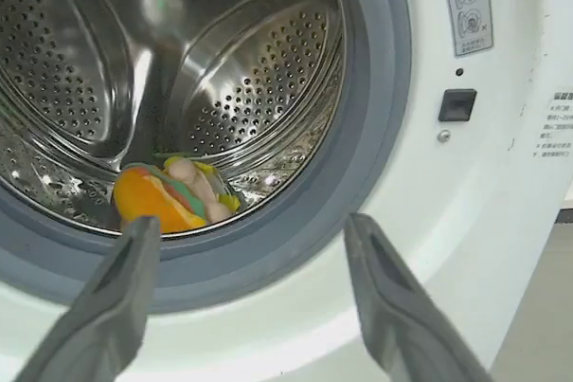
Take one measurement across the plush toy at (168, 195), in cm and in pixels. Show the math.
Actual span ≈ 13.5 cm
Endpoints: (115, 205), (225, 185)
Span in the image = √((225 − 115)² + (205 − 185)²) = 112 px
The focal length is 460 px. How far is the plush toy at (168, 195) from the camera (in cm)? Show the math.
Distance from the camera = focal length × actual span ÷ span in the image = 460 × 13.5 ÷ 112 = 55.4 cm
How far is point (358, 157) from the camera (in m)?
0.321
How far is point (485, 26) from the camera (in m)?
0.284
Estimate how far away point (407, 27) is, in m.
0.277
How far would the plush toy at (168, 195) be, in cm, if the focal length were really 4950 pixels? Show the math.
Distance from the camera = focal length × actual span ÷ span in the image = 4950 × 13.5 ÷ 112 = 596.7 cm
